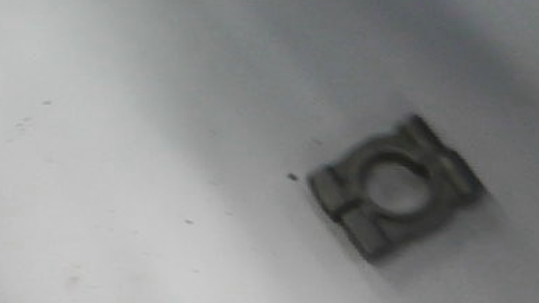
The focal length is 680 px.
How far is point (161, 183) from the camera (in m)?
0.298
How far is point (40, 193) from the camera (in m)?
0.307
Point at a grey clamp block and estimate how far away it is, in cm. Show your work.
Pixel: (376, 227)
Edge pixels: (338, 222), (456, 152)
Apparent size = sqrt((456 - 338)^2 + (222 - 152)^2) = 137 px
Physical size ≈ 5.3 cm
Depth = focal length * physical size / apparent size = 680 * 5.3 / 137 = 26.3 cm
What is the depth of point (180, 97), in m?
0.311
